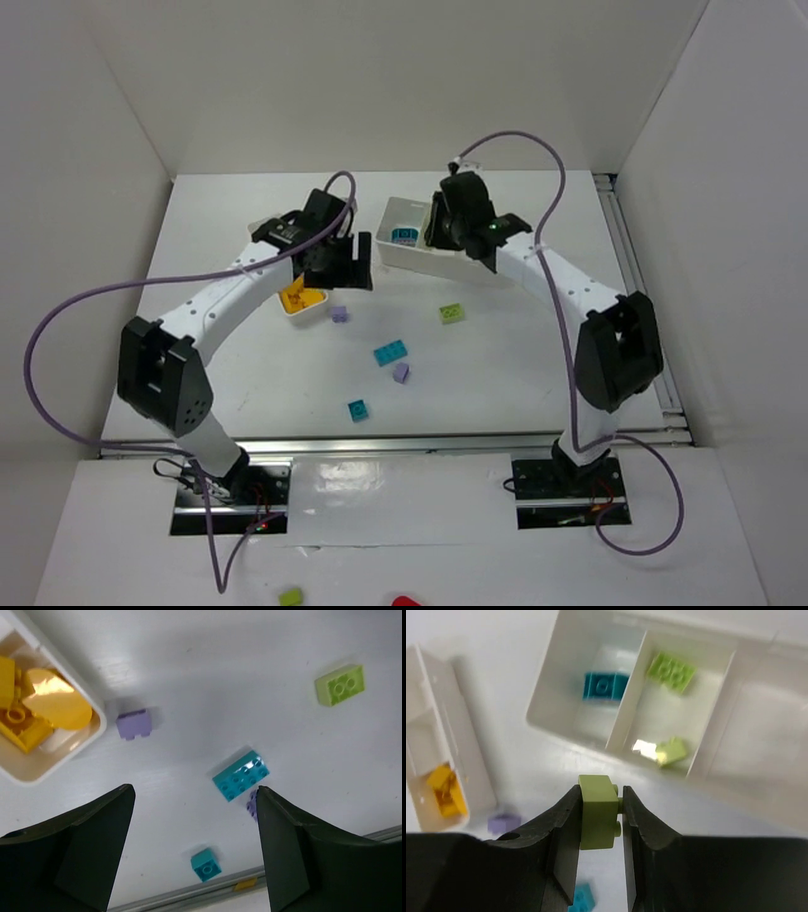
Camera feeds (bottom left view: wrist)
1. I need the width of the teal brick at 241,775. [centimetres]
3.6 cm.
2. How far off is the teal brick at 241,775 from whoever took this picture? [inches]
11.7 in.
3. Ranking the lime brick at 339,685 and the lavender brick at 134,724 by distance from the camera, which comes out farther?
The lime brick.
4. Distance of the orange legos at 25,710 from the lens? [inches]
8.7 in.
